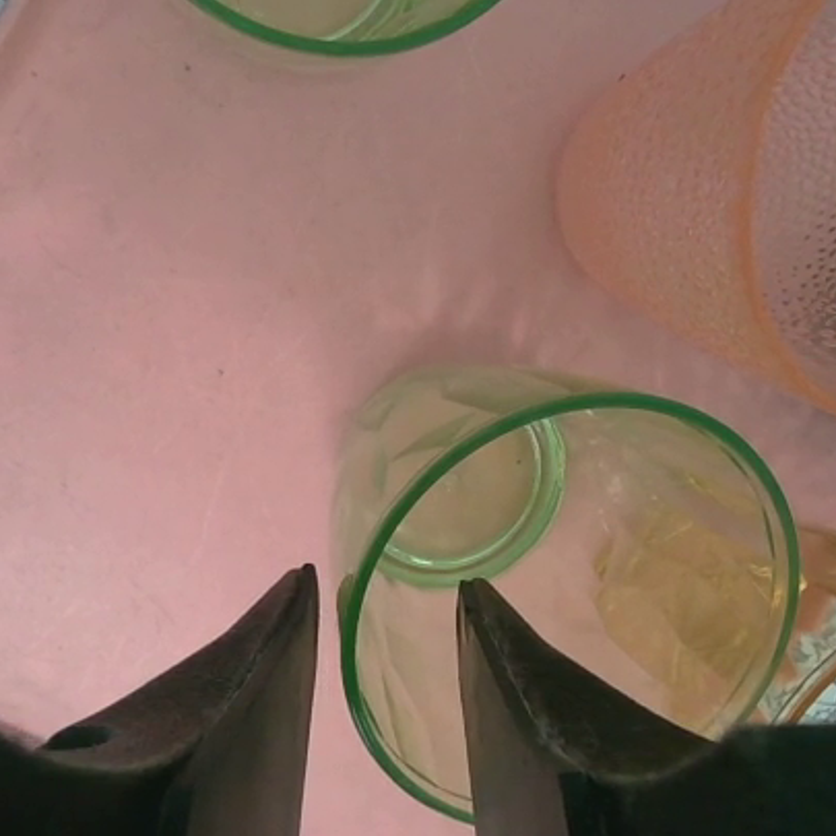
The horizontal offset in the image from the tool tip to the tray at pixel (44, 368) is 8.3 centimeters to the left.
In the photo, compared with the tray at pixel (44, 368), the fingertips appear lower.
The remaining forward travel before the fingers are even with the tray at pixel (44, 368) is 6.4 centimeters.
